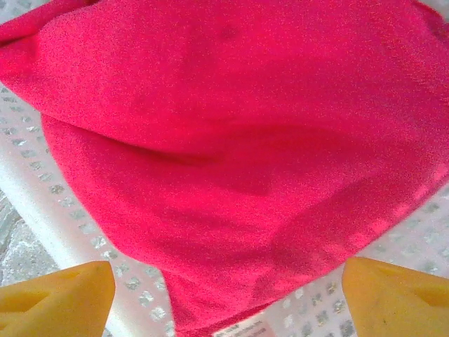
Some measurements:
Q: Along the approach direction, how far must the gripper still advance to reach the small white tag at (255, 326)? In centimeters, please. Answer in a sentence.
A: The approach-axis offset between the TCP and the small white tag at (255, 326) is 3.1cm.
Q: How far is the red fabric at (242, 142) from the end effector fingertips? In centimeters, please. Answer in a sentence.
A: The separation between the fingertips and the red fabric at (242, 142) measures 6.4cm.
Q: How far must the end effector travel sideways and vertically to aim directly at the small white tag at (255, 326)? In centimeters, please. Answer in a sentence.
A: Before approaching the small white tag at (255, 326), the arm must first move 1.6cm right and 7.3cm down.
